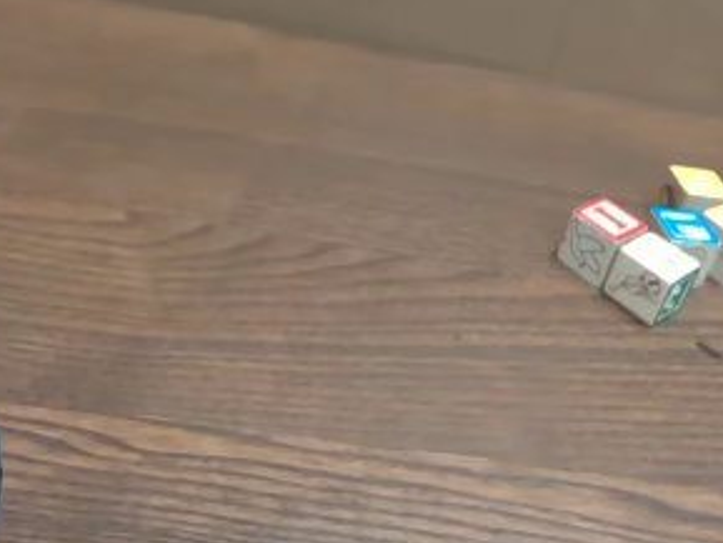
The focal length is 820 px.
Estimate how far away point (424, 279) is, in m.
0.39
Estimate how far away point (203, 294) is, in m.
0.35
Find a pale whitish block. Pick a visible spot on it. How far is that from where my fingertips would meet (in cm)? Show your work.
Where the fingertips would meet: at (403, 447), depth ≈ 9.5 cm
Pale whitish block: at (654, 274), depth ≈ 38.6 cm
Forward = object depth - fingertip depth = 38.6 - 9.5 = 29.1 cm
Right of the fingertips ≈ 11.6 cm
Down from the fingertips ≈ 2.1 cm
Total distance = √(forward² + right² + down²) = √(29.1² + 11.6² + 2.1²) = 31.4 cm
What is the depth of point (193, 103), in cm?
49.3
